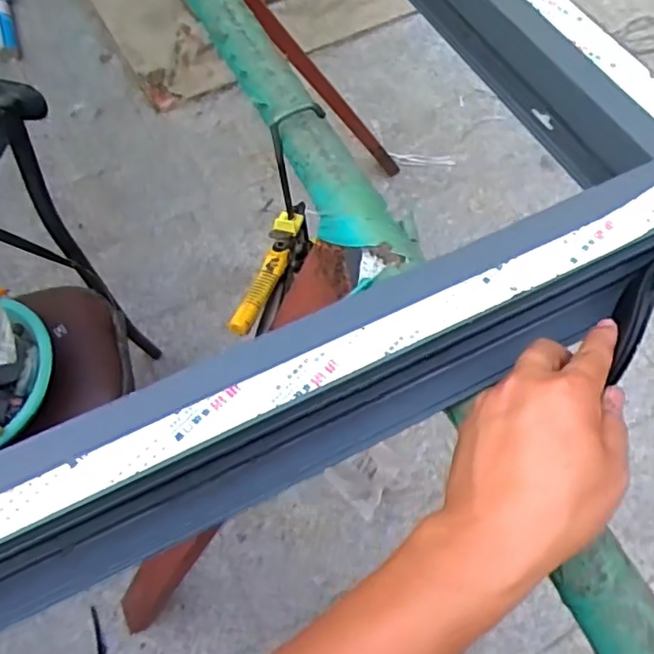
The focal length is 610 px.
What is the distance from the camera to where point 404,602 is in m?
0.315

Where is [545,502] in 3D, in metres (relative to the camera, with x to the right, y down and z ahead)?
(0.113, 0.091, 0.318)

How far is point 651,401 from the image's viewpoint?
1.540m

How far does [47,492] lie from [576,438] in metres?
0.292

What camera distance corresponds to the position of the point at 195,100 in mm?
2070

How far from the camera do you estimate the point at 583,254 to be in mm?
400

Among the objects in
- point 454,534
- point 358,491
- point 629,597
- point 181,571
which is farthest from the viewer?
point 358,491

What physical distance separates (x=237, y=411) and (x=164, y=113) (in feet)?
6.158

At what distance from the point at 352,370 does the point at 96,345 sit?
95.1 centimetres

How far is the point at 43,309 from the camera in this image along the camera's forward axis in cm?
111.0

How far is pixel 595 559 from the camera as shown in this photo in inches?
15.00

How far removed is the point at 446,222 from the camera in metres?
1.935

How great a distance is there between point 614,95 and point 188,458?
416 mm

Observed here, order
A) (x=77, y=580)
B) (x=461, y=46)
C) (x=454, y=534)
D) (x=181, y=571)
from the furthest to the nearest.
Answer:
(x=181, y=571)
(x=461, y=46)
(x=77, y=580)
(x=454, y=534)

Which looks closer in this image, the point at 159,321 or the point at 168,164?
the point at 159,321

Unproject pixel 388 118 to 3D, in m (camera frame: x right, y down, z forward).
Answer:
(0.204, -0.694, 2.036)

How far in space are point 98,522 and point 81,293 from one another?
912 mm

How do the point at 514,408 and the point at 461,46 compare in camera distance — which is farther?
the point at 461,46

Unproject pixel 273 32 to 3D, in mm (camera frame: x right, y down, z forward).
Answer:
(-117, -648, 1346)

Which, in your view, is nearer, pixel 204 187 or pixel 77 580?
pixel 77 580

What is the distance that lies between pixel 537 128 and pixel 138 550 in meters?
0.486

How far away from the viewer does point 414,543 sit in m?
0.333

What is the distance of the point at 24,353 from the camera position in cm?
103.3
